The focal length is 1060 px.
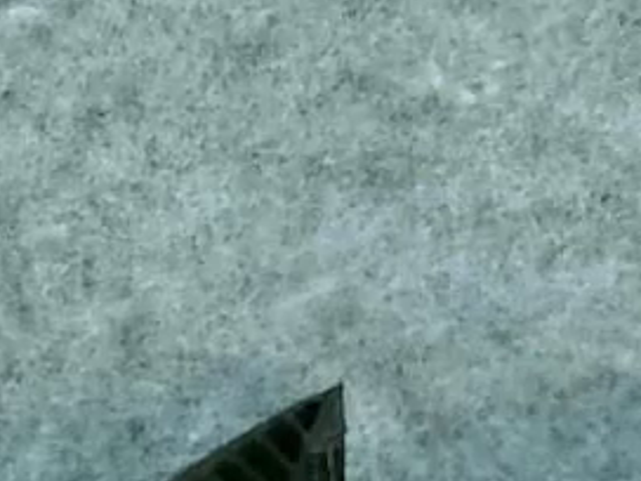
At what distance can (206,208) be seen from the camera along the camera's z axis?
138 millimetres

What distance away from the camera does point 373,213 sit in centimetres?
13.2

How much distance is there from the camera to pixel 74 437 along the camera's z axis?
0.457 feet

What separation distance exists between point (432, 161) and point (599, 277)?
2.5 centimetres

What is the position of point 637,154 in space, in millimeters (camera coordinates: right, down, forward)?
(38, -10, 126)

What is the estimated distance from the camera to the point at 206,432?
135 mm

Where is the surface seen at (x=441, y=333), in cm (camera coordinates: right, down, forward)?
(1.5, 1.1, 12.9)

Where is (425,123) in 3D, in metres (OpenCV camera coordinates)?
(0.013, -0.014, 0.132)

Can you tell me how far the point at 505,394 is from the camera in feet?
0.417

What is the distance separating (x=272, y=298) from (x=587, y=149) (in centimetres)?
4.3

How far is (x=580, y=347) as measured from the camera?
125 millimetres

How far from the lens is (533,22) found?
13.0 cm

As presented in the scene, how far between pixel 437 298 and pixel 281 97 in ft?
0.106

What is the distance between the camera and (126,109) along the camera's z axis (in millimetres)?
141

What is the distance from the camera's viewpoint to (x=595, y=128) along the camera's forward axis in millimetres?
127

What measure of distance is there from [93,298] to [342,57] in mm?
45

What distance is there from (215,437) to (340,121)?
4.3 cm
